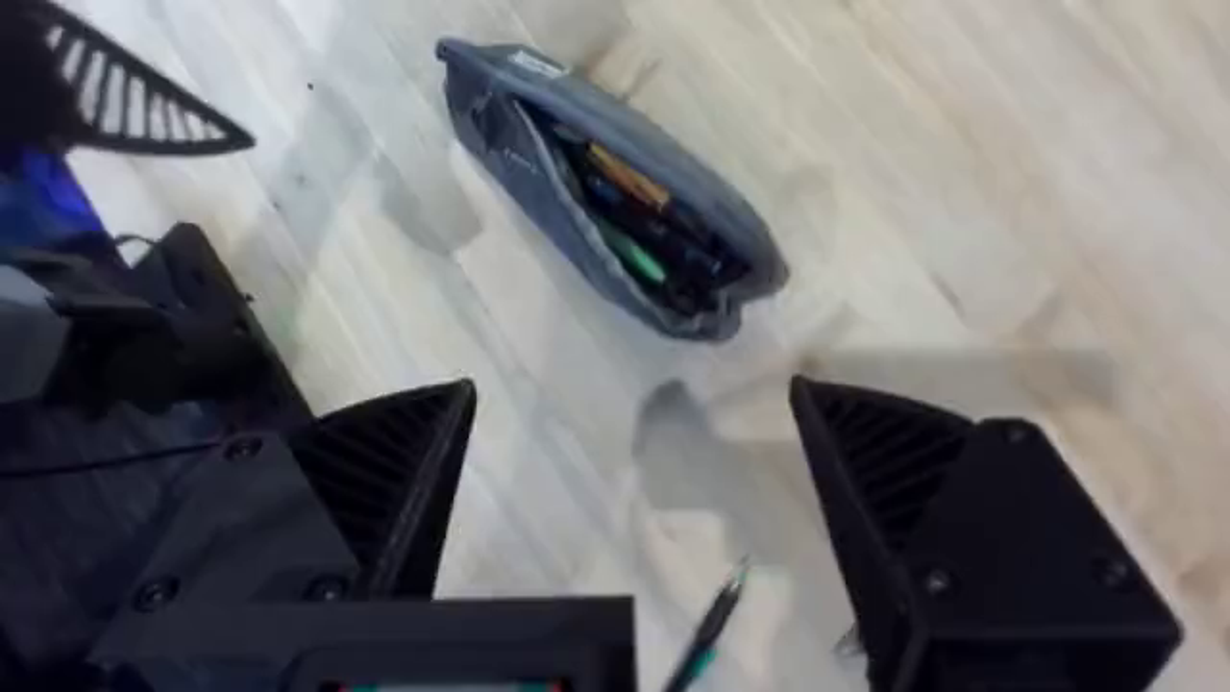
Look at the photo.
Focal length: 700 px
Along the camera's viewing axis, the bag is 40.1 centimetres out.
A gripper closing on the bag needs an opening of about 9.0 centimetres.
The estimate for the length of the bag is 22.5 centimetres.
